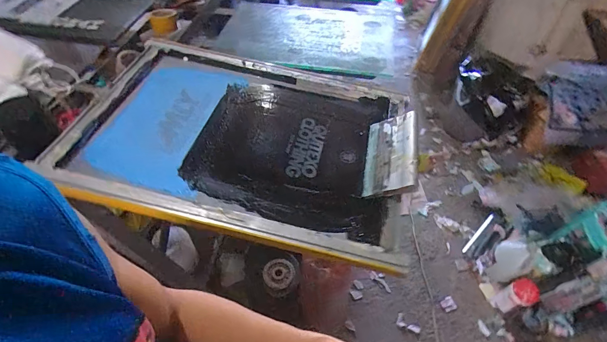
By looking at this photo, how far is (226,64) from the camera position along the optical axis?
3.125 ft

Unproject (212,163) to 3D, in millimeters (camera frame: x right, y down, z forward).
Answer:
(-201, -17, 740)

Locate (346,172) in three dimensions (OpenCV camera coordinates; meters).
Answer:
(0.100, 0.004, 0.767)

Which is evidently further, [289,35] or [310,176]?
[289,35]

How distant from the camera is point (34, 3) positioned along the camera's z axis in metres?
1.157

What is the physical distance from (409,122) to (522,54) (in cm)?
154.5

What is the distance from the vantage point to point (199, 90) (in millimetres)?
869

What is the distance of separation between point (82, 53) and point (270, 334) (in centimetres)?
122.1

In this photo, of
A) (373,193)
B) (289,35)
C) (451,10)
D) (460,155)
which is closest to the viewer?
(373,193)

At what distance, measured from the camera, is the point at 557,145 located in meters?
1.836

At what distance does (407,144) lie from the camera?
2.412 feet

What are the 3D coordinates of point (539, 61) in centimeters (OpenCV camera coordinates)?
(130.8, -60.6, 184.3)

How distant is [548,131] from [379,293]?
1326mm

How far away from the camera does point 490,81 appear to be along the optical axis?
1727 mm

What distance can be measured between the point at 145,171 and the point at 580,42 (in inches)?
85.04

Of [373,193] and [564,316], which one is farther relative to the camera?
[564,316]

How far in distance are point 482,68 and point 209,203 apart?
1608 millimetres

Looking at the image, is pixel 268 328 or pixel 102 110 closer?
pixel 268 328

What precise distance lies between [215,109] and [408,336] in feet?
3.860

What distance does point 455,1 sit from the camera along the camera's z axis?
2119 mm

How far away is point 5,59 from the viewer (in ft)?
2.892

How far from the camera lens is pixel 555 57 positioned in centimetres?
179.3

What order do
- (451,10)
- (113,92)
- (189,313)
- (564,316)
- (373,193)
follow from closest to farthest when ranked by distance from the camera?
(189,313), (373,193), (113,92), (564,316), (451,10)
